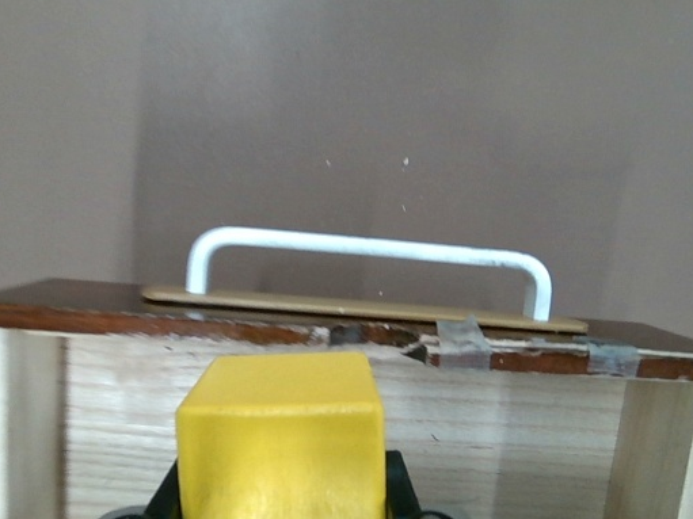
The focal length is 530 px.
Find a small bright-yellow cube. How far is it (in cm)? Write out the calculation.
Pixel: (282, 492)
Endpoints: (179, 479), (385, 473)
Size in pixels = sqrt((385 - 179)^2 + (479 - 473)^2) = 206 px
Real size ≈ 4.8 cm
Depth = focal length * real size / size in pixels = 530 * 4.8 / 206 = 12.3 cm
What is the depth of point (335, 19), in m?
0.352
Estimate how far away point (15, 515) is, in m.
0.232
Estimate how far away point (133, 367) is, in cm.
26.5
